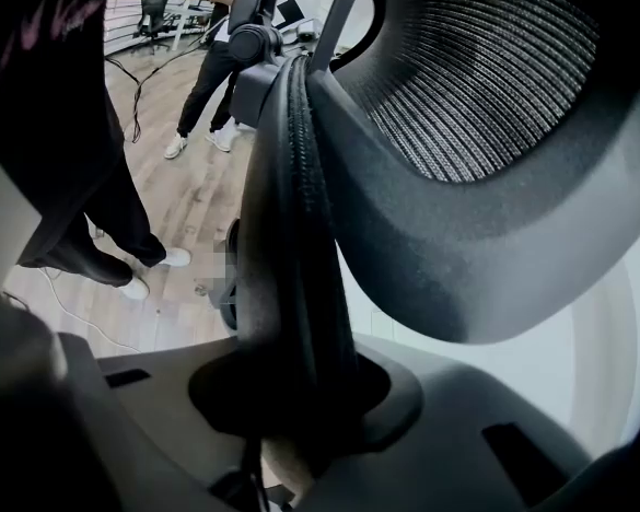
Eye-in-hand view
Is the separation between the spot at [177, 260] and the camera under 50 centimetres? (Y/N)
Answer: N.
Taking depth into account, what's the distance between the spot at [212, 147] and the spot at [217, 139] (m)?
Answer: approx 0.079 metres
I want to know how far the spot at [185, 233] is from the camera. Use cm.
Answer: Its depth is about 84.1 centimetres.
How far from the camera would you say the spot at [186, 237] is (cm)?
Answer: It's 84.2 centimetres away.
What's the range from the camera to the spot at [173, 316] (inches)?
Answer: The depth is 26.8 inches.
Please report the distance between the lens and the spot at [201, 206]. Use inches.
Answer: 37.4 inches or so.
